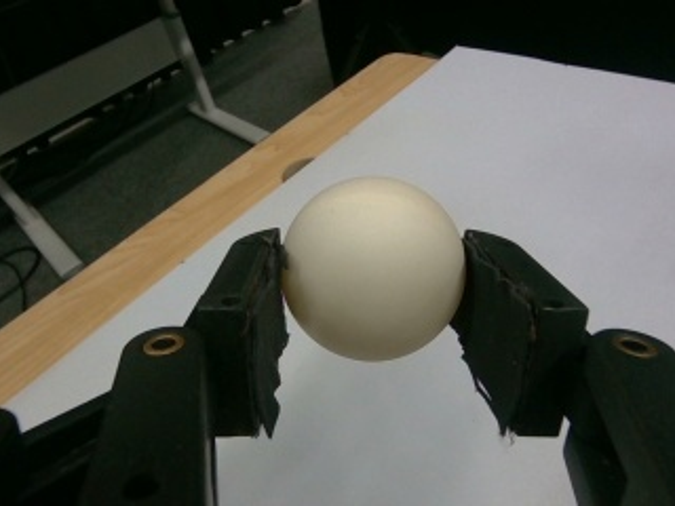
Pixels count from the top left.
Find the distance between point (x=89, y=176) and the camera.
1.675 m
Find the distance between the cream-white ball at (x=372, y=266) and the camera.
0.079 m
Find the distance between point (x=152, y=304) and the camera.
0.334 m
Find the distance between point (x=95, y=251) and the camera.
1.378 m
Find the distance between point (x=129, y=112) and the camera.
1.966 m
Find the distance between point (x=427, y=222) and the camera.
0.086 m
